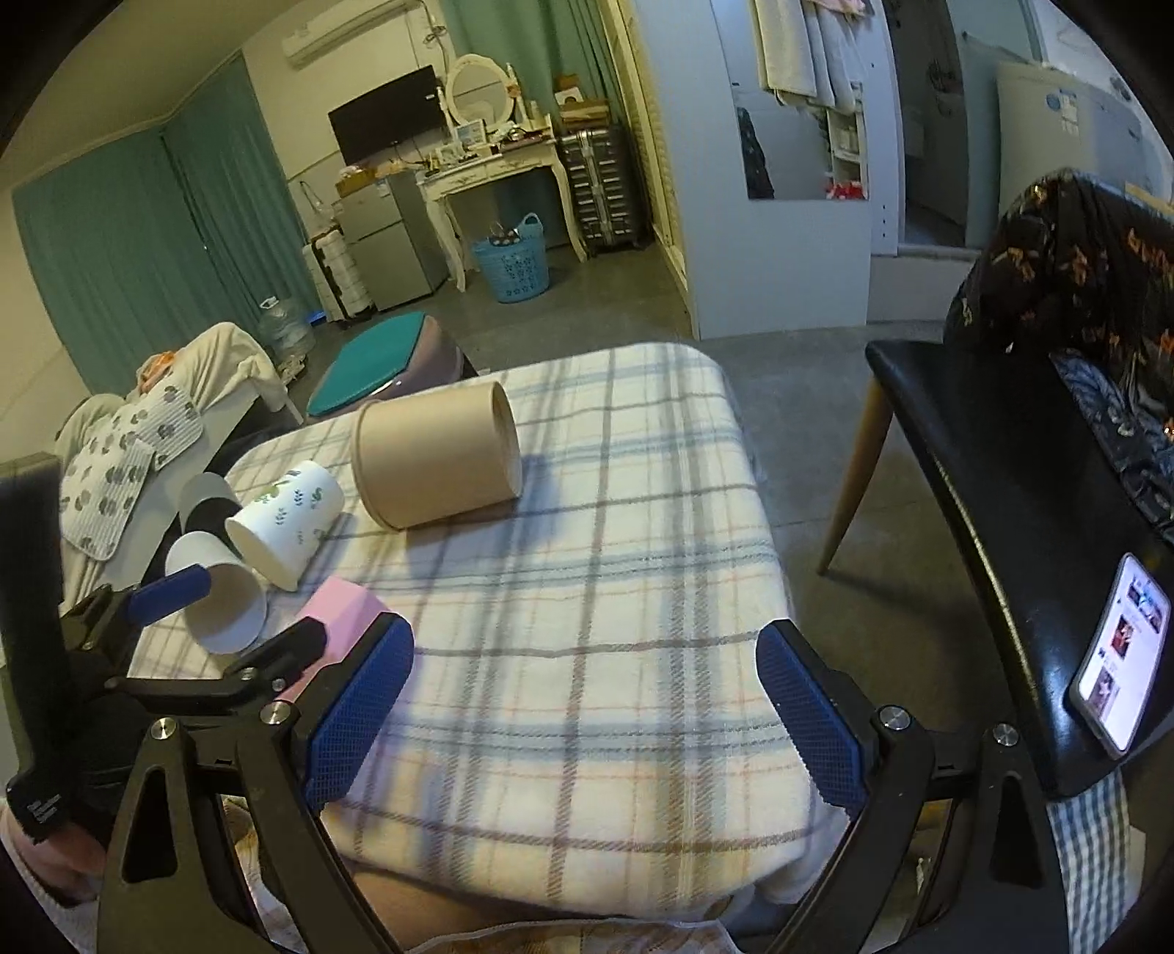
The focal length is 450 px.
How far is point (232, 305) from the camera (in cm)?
256.9
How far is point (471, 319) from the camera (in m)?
1.947
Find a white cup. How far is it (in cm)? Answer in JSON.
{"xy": [275, 531], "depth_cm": 24.7}
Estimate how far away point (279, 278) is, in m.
2.575
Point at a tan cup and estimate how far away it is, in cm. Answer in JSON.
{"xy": [434, 455], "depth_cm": 23.8}
